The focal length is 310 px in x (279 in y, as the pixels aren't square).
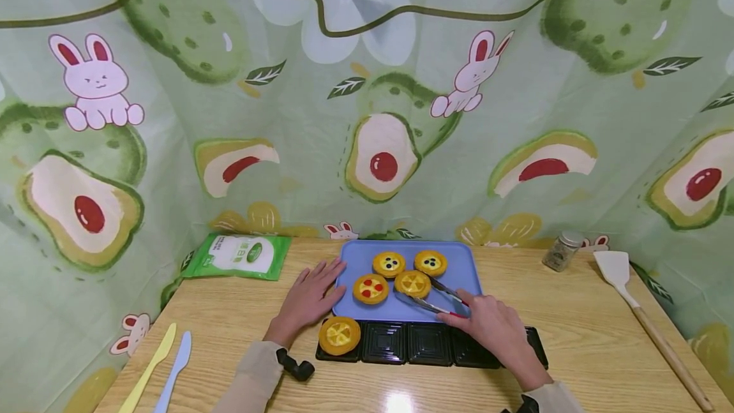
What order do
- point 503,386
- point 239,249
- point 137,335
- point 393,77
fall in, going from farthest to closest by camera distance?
point 239,249
point 137,335
point 503,386
point 393,77

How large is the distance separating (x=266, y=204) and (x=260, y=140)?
0.202m

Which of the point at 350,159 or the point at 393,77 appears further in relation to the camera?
the point at 350,159

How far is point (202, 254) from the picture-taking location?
737mm

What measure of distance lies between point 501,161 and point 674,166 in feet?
1.027

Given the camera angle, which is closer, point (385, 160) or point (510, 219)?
point (385, 160)

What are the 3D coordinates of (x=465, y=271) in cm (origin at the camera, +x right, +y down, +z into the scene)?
(21.3, 15.5, 67.4)

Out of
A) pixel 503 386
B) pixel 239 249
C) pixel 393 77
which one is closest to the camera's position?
pixel 393 77

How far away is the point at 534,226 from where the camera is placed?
2.238 feet

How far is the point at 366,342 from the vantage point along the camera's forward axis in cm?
57.5

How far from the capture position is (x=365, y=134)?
0.534 m

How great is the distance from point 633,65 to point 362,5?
15.36 inches

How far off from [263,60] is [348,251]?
474mm

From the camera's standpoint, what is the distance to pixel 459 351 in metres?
0.558

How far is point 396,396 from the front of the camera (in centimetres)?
51.1

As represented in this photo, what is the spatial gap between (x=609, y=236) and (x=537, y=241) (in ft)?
0.480

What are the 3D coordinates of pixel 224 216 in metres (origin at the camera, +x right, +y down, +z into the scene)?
(-0.341, 0.026, 0.764)

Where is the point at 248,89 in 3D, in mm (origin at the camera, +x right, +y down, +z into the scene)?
(-178, -196, 472)

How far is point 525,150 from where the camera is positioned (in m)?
0.532

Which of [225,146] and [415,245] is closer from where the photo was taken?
[225,146]

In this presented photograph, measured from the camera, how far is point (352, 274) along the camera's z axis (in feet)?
2.259

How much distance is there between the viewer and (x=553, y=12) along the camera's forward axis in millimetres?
396

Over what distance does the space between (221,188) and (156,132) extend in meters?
0.156
